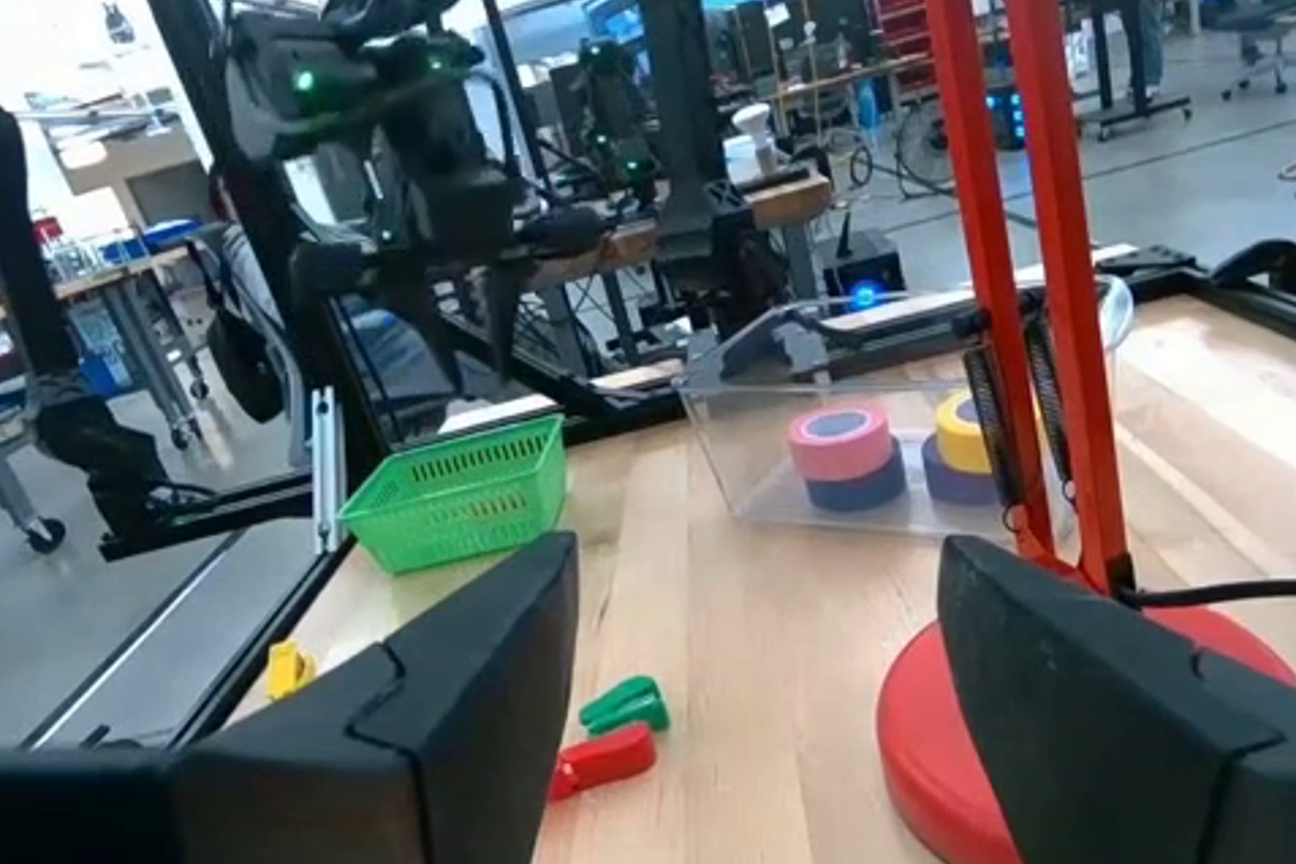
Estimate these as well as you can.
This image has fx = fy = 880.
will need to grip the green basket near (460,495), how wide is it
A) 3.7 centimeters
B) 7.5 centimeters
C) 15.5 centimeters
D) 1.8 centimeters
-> C
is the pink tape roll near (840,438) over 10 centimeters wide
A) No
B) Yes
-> A
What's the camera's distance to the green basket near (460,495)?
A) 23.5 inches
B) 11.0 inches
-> A
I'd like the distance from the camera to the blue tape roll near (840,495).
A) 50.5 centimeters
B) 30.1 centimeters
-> A
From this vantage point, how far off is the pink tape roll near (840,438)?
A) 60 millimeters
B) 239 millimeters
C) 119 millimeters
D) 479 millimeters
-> D
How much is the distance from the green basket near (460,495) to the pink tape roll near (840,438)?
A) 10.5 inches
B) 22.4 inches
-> A
